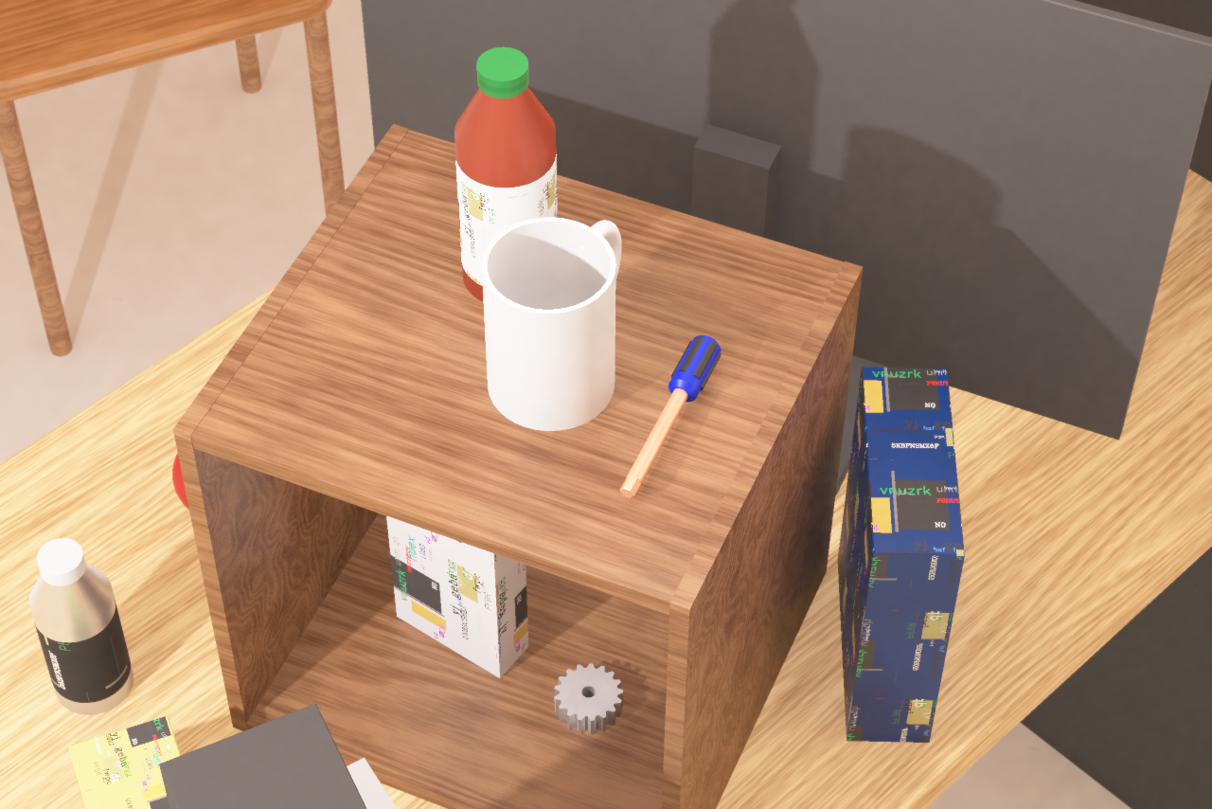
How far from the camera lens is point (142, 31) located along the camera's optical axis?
2.815 meters

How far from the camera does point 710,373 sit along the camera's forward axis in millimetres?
1468

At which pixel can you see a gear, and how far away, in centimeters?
(588, 698), 167.3 centimeters

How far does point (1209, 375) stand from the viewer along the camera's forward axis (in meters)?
1.910

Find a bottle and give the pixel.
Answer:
[80,630]

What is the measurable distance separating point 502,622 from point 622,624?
0.111 metres

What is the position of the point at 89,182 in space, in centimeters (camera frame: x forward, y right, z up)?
(331.1, -70.3, 30.2)

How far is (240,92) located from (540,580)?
1826 mm

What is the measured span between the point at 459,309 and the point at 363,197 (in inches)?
4.71

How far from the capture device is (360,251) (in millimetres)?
1548

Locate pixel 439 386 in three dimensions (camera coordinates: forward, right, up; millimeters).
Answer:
(1474, -101, 11)

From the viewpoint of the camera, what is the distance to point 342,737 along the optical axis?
1.672 meters

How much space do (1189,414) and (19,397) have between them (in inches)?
65.77

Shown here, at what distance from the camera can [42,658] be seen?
172.8cm

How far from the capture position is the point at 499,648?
1.678m

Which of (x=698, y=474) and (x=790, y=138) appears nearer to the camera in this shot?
(x=698, y=474)

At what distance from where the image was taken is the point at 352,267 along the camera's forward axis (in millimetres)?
1539

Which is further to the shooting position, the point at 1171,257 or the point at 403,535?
the point at 1171,257
